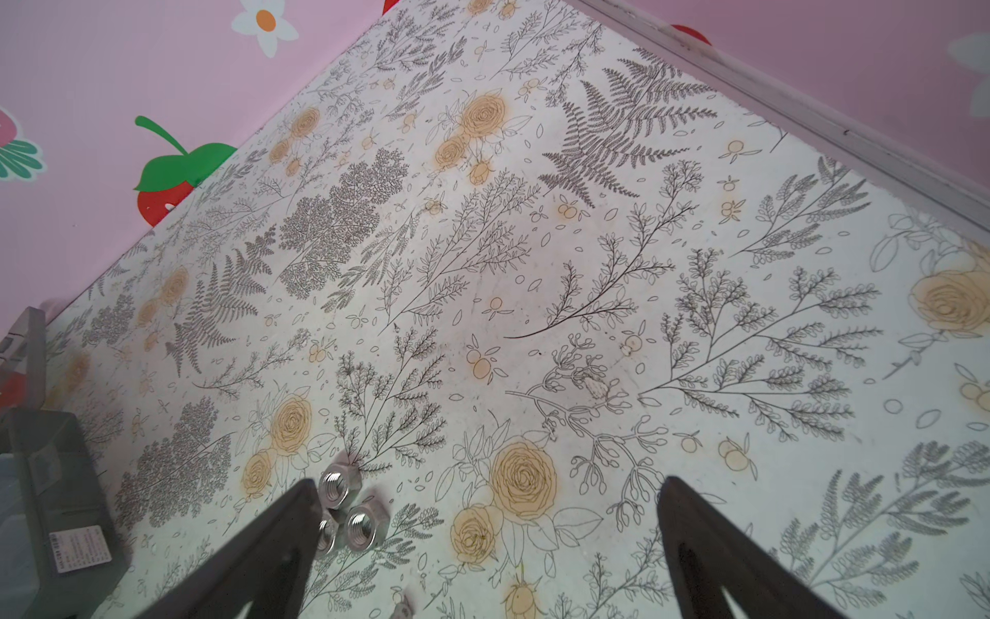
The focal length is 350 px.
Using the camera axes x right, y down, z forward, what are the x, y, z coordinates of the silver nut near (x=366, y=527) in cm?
-7.8, 13.3, 22.2
